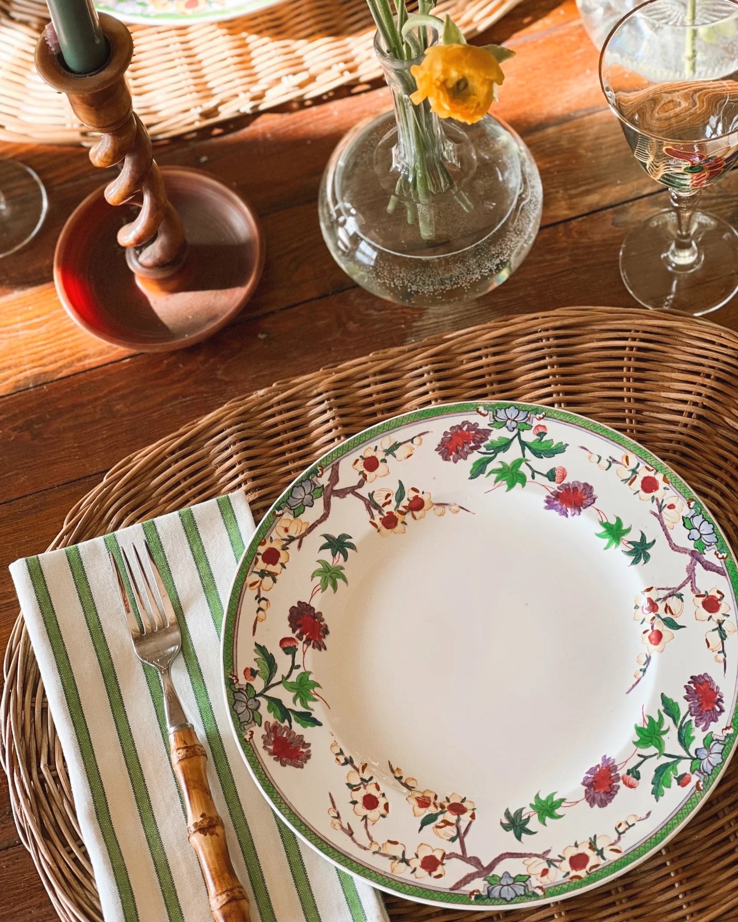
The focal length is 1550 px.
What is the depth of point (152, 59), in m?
0.94
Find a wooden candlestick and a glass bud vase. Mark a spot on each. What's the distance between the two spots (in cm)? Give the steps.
Wooden candlestick: at (158, 238), depth: about 86.2 cm
Glass bud vase: at (429, 200), depth: about 82.6 cm
Difference in the image plane: about 15.0 cm
Depth difference = 86.2 - 82.6 = 3.6 cm
Total distance = sqrt(difference in the image plane^2 + depth difference^2) = sqrt(15.0^2 + 3.6^2) = 15.4 cm
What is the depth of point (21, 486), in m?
0.88
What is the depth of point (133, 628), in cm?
77.8
